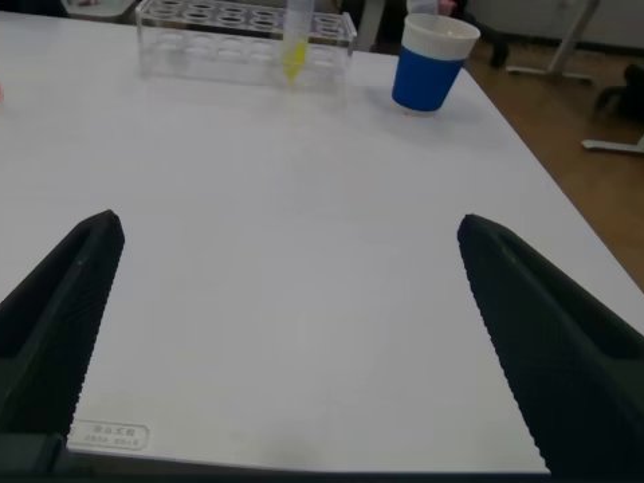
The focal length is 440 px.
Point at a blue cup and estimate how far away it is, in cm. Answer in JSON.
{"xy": [439, 39], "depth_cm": 43.5}
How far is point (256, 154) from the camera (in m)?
0.409
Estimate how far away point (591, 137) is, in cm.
214.6
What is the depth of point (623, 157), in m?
2.028
